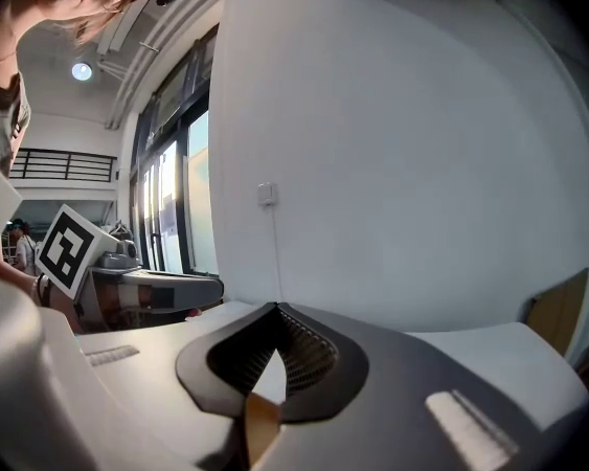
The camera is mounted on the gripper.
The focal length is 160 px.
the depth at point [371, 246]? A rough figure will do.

50 cm

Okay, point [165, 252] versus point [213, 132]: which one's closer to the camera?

point [213, 132]

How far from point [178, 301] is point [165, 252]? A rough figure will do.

229 cm

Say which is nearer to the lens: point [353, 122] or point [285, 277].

point [353, 122]

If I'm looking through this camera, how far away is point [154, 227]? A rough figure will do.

177 cm

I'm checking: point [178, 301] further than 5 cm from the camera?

yes

